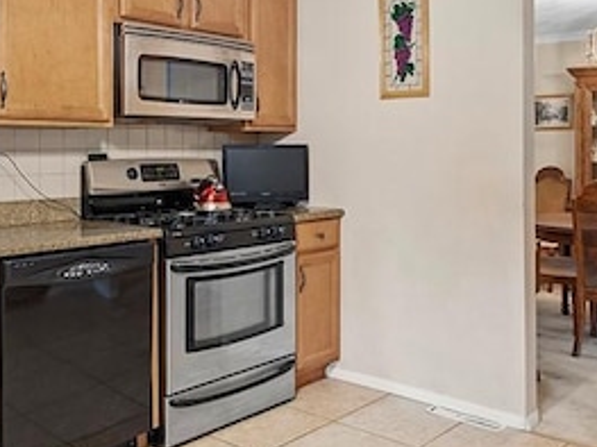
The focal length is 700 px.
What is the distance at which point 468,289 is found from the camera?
329cm

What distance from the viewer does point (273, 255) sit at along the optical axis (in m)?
3.34

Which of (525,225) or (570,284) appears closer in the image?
(525,225)

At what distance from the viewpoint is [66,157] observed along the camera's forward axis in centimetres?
327

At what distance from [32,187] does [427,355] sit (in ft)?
6.53

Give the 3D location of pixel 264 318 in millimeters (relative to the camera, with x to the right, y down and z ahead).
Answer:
(-149, 430, 3347)

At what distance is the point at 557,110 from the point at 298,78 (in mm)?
3247

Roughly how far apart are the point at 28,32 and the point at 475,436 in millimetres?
2489

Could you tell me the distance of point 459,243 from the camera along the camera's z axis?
10.8ft

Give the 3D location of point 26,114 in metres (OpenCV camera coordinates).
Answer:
(-1.07, -0.44, 2.81)

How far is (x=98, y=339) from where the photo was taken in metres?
2.74

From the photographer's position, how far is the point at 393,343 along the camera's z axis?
3616mm

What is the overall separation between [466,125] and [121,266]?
1636mm

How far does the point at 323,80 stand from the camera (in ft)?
12.4

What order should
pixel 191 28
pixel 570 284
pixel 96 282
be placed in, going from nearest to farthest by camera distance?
pixel 96 282
pixel 191 28
pixel 570 284

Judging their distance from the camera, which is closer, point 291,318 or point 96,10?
point 96,10

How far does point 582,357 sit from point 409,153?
1.69 meters

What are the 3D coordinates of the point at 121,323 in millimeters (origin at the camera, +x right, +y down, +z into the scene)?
(-670, 370, 2801)

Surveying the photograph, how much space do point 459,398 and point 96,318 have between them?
1.71 metres

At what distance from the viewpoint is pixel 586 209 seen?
13.0 ft

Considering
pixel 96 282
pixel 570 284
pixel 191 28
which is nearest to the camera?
pixel 96 282

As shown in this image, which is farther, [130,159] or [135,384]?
[130,159]

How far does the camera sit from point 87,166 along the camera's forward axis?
328 centimetres
